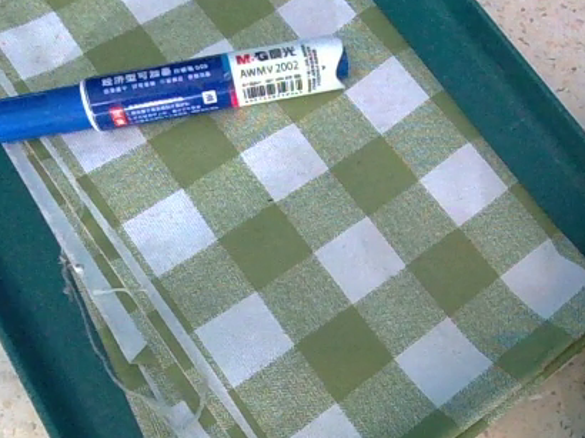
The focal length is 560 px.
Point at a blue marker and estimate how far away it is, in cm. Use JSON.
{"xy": [283, 70], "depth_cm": 20.2}
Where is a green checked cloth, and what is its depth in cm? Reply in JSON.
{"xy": [320, 280], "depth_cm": 19.8}
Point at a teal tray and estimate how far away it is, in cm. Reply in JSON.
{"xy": [3, 244], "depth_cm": 18.8}
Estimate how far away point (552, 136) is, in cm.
22.7
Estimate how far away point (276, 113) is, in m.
0.215
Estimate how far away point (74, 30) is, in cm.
21.8
